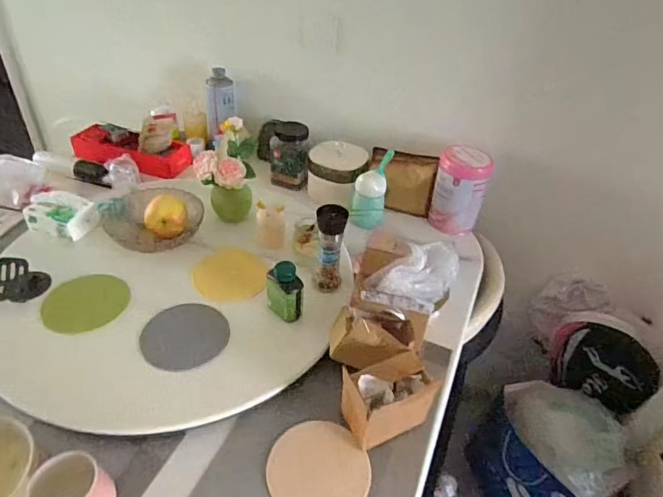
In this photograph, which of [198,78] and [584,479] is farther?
[198,78]

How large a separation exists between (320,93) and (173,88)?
0.473 m

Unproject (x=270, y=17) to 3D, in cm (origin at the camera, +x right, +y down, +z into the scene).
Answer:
(-17.3, -65.4, 131.3)

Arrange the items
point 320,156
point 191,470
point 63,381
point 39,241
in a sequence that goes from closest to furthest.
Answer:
point 191,470, point 63,381, point 39,241, point 320,156

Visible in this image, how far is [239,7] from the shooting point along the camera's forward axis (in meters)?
1.339

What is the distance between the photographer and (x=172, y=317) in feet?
2.670

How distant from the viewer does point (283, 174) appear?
1.302 m

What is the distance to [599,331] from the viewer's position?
3.922 feet

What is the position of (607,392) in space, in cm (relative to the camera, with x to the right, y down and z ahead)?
(72.8, 38.1, 122.2)

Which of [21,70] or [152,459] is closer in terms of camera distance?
[152,459]

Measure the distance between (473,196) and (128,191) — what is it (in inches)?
32.87

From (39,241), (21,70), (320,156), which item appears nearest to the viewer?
(39,241)

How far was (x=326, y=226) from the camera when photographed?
0.887m

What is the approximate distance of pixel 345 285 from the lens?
3.349ft

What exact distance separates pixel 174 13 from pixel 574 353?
152.4 cm

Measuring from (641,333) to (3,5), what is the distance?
228.3cm

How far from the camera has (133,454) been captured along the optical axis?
708 mm

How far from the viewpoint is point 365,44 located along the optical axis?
4.310 feet

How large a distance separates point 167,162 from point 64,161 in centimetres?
30.3

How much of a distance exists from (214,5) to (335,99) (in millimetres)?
447

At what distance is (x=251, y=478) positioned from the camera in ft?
2.384

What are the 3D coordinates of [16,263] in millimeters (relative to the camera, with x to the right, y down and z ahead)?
(-614, 29, 903)

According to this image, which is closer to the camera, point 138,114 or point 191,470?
point 191,470
